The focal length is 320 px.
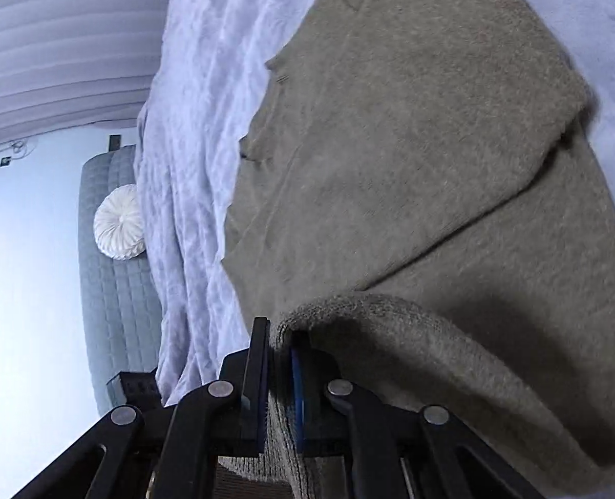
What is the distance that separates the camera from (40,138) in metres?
1.647

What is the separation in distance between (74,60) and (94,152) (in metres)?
0.751

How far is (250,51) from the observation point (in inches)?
12.49

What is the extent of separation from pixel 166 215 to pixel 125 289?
537mm

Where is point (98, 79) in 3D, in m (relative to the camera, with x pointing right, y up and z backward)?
(-1.358, 1.142, -1.529)

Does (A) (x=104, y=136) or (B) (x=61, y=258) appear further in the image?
(A) (x=104, y=136)

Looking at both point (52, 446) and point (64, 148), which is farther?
point (64, 148)

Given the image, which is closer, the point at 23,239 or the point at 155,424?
the point at 155,424

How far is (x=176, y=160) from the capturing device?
3.027 feet

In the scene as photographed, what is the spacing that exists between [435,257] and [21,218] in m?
2.316

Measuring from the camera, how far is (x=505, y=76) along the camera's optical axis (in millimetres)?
102

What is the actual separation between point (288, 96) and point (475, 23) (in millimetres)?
196

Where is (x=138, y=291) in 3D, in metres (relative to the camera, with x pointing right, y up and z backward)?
(-0.789, -0.202, -1.321)

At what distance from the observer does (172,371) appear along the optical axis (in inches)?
35.64

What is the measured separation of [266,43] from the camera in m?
0.269

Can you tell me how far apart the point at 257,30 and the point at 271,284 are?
0.293 metres

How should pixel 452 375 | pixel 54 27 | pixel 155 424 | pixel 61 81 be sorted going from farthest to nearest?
pixel 61 81 → pixel 54 27 → pixel 452 375 → pixel 155 424

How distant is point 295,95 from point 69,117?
2.407 meters

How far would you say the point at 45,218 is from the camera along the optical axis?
152.0cm

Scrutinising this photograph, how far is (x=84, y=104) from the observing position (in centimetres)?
166.2

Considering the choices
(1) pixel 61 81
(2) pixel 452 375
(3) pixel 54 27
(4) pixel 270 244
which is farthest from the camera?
(1) pixel 61 81

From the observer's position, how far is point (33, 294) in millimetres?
1334

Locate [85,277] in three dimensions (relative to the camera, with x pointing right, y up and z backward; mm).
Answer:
(-1115, -147, -1311)
